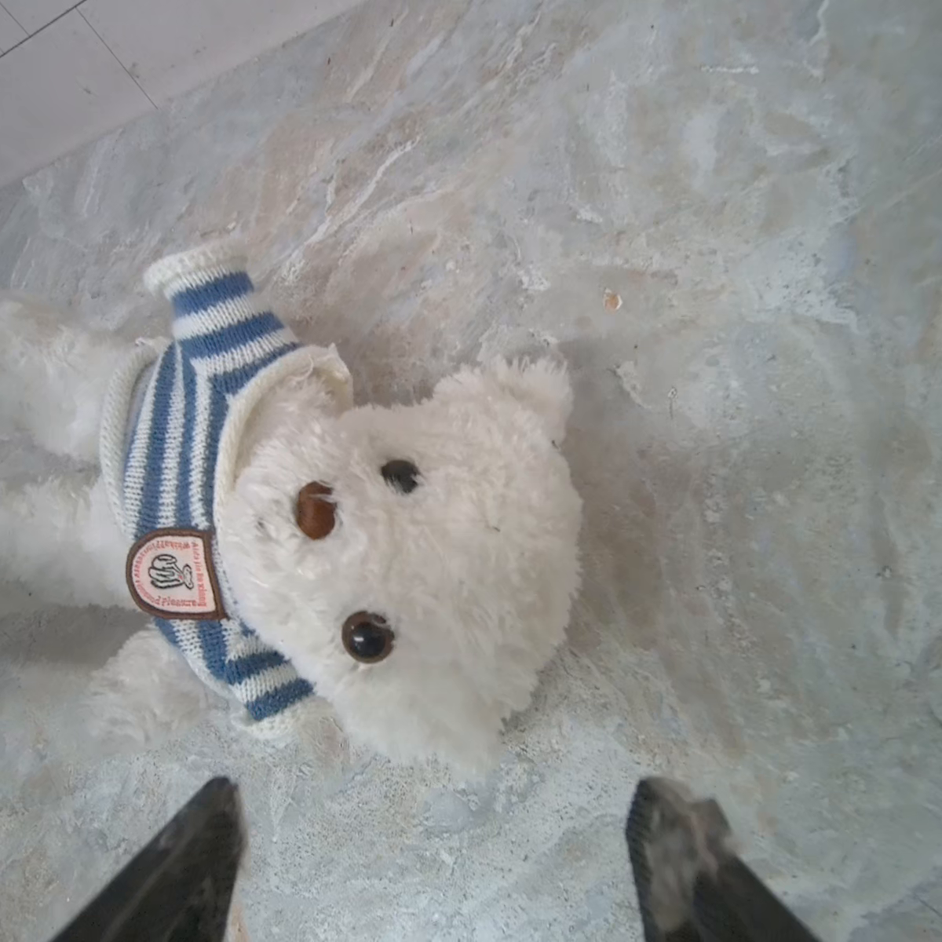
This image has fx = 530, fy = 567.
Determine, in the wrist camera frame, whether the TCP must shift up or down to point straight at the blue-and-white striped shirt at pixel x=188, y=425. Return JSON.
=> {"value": "up"}
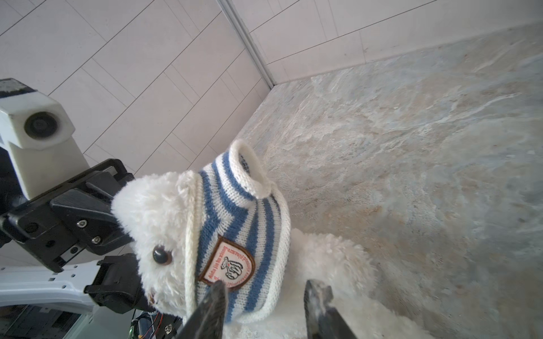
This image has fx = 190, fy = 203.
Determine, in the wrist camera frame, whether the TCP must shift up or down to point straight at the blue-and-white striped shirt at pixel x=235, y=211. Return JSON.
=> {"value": "up"}
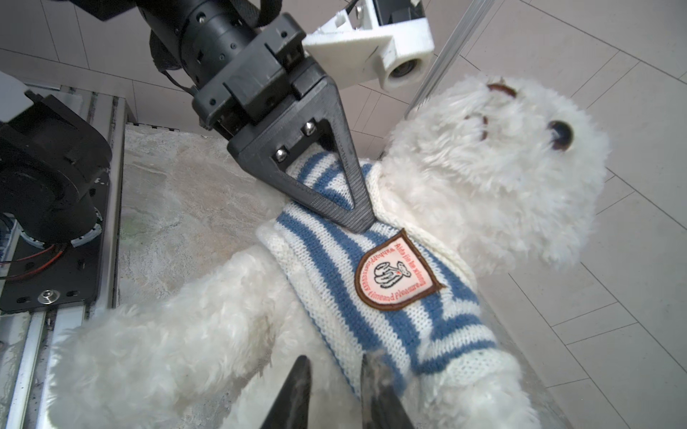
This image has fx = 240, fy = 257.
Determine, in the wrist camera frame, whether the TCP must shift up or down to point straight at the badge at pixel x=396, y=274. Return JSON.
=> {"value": "up"}
